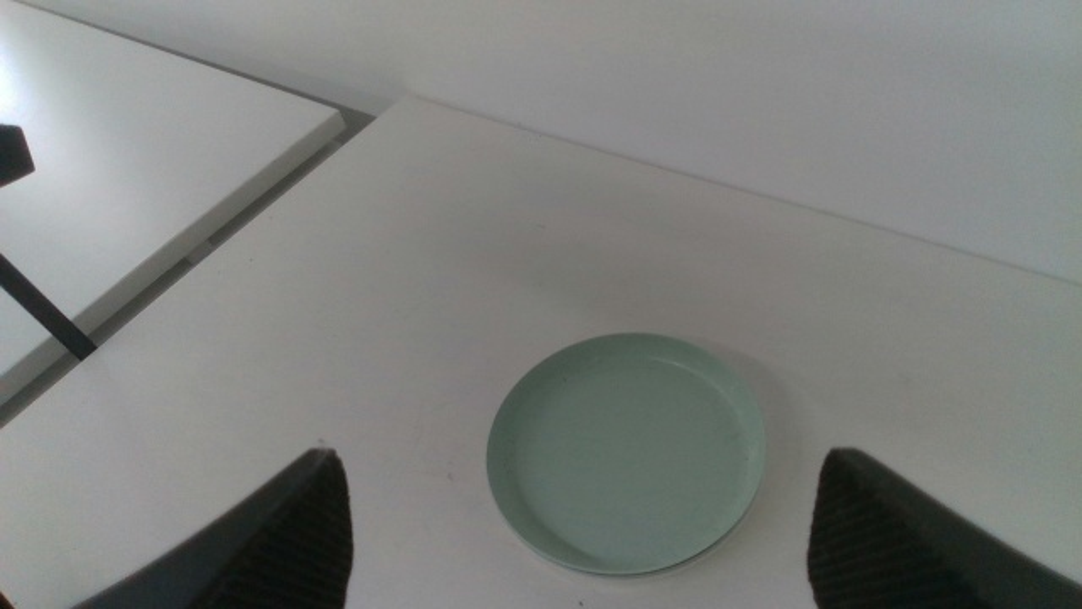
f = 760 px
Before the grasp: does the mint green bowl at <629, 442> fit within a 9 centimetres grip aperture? no
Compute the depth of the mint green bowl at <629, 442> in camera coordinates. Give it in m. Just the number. 0.524
